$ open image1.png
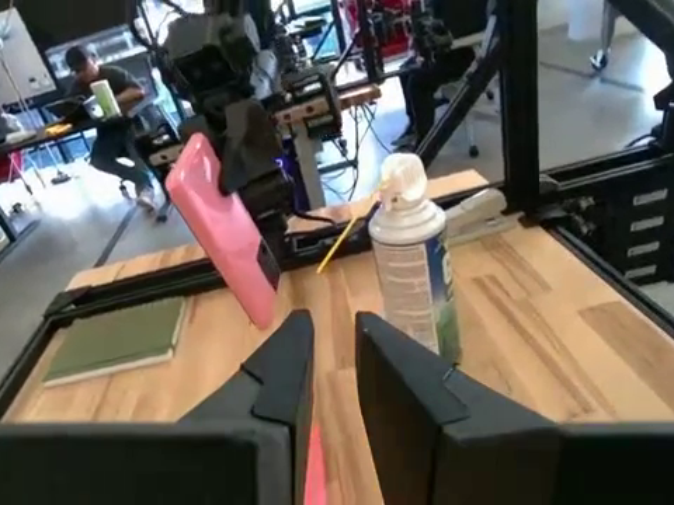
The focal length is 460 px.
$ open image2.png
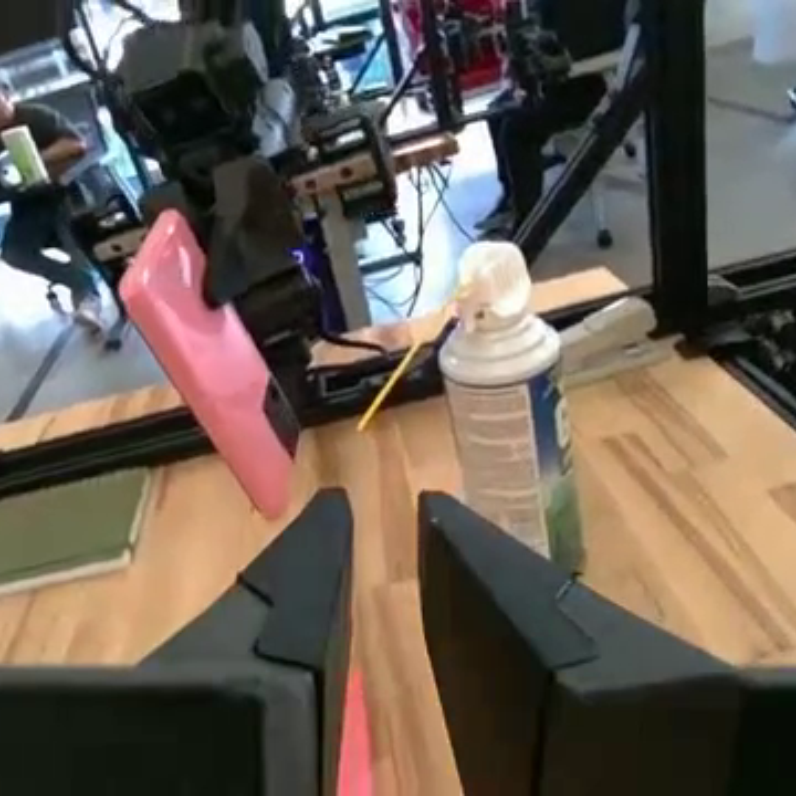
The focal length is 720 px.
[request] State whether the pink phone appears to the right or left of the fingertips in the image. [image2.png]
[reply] left
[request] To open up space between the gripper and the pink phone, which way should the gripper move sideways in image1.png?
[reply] right
